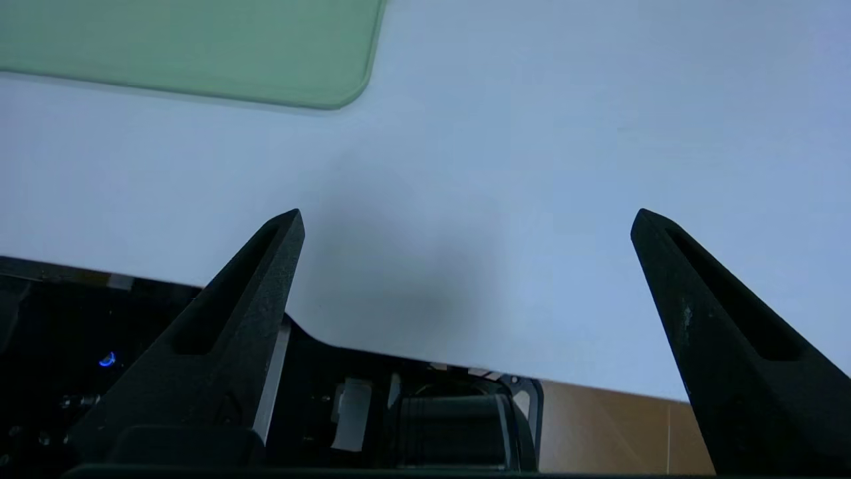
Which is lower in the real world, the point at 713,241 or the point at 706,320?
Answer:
The point at 713,241 is lower.
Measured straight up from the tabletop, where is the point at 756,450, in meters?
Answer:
Its height is 0.218 meters.
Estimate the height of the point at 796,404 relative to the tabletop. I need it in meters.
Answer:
Its height is 0.225 meters.
